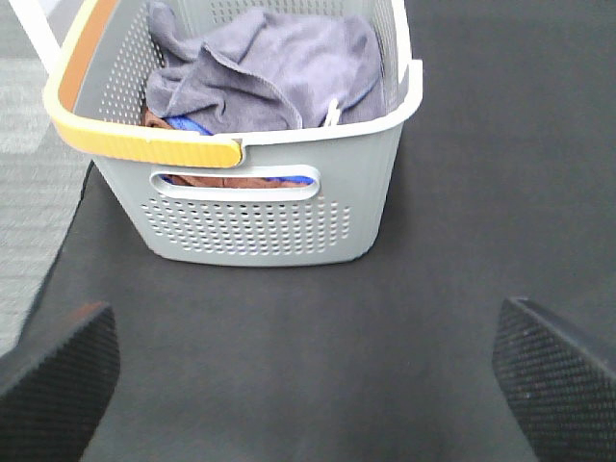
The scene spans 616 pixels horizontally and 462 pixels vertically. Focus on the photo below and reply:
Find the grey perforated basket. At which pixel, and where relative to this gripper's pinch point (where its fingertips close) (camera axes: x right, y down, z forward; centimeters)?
[260,217], offset (-3.6, -2.6, 25.6)

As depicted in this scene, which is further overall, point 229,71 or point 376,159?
point 229,71

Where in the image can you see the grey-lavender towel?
(273,72)

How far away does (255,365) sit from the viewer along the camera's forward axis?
404mm

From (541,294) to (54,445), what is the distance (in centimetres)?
43.3

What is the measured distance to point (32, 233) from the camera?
1301 millimetres

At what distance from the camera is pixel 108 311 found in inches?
4.55

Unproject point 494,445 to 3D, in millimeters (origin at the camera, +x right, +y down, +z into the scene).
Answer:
(143, 179, 365)

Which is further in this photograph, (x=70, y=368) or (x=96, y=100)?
(x=96, y=100)

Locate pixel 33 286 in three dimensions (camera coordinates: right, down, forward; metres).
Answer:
(-0.687, 0.192, 1.208)

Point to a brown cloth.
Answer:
[231, 180]

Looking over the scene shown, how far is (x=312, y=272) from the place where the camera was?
454 mm

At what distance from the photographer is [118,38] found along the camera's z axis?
42.9 cm

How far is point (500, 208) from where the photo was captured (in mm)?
493

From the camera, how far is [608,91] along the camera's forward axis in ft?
1.956

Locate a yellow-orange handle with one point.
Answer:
[144, 139]

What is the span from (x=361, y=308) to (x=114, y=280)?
0.234 m

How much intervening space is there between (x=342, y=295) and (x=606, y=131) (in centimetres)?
37.6

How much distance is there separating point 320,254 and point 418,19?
442 millimetres

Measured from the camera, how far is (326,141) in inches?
12.00

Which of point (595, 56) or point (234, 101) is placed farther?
point (595, 56)

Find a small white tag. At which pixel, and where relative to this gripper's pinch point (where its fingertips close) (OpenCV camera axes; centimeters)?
(334, 114), offset (2.8, -12.7, 35.1)

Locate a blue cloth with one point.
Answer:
[192, 125]
